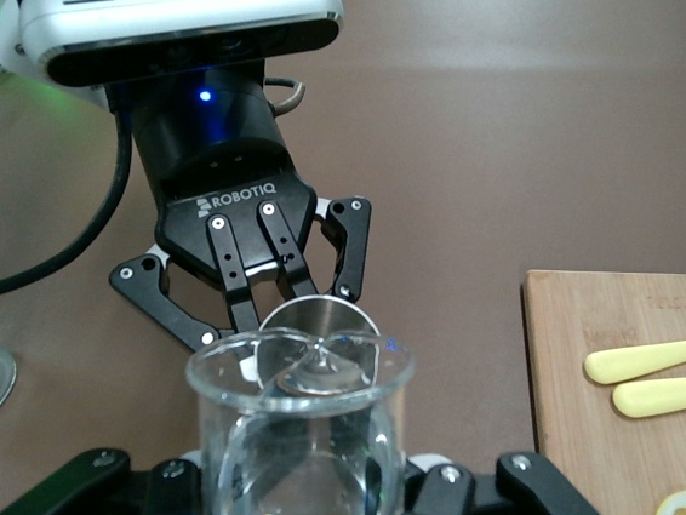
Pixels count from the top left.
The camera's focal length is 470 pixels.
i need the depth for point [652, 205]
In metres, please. About 0.405 m
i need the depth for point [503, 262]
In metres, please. About 0.393 m
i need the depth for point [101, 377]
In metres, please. About 0.381 m
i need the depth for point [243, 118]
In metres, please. About 0.210 m
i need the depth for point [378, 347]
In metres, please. About 0.160 m
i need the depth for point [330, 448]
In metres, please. About 0.116 m
